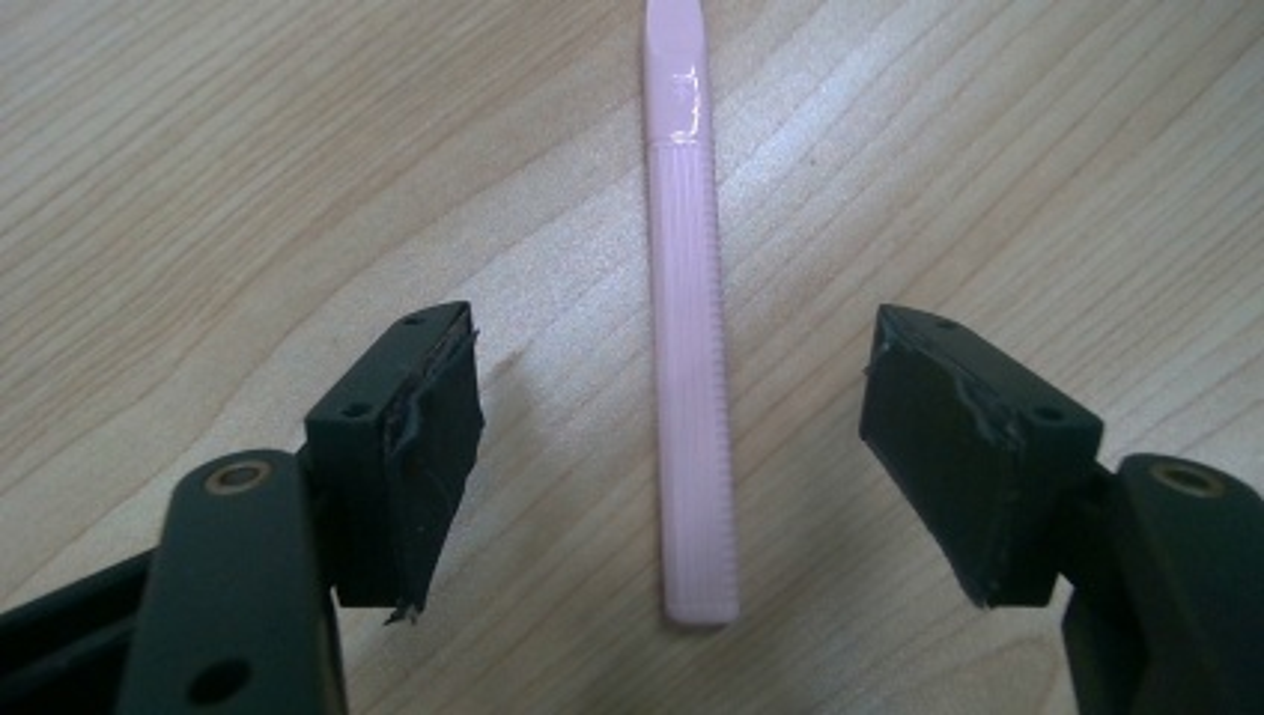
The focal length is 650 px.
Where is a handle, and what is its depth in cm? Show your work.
Pixel: (693, 370)
Endpoints: (681, 143), (703, 625)
Size in the image = √((703 - 681)² + (625 - 143)²) = 483 px
Real size ≈ 8.5 cm
Distance = focal length · real size / size in the image = 650 · 8.5 / 483 = 11.4 cm
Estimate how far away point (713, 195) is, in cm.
12.0
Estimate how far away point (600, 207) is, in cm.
12.3
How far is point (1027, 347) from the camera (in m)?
0.120
